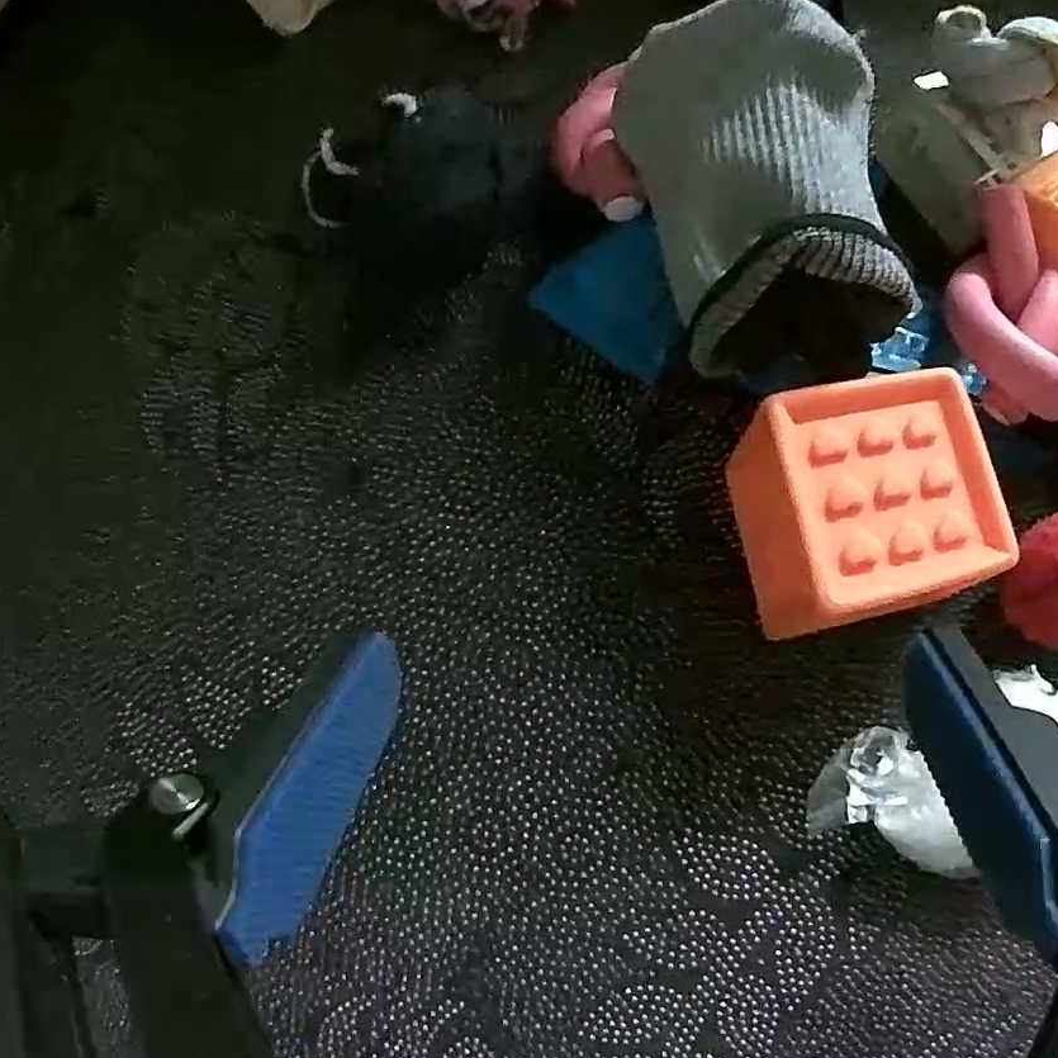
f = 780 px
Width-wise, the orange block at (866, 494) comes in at 6.4 centimetres.
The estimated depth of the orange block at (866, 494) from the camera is 17.2 centimetres.
